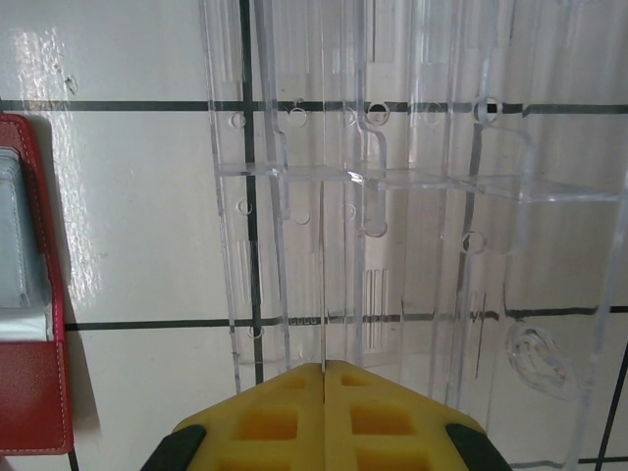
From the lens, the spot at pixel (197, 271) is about 18 centimeters away.
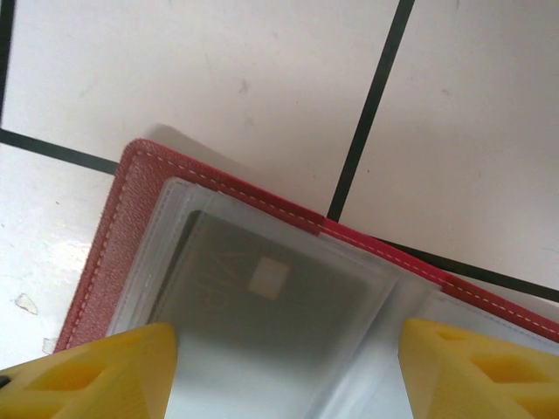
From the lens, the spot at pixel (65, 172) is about 10 centimeters away.
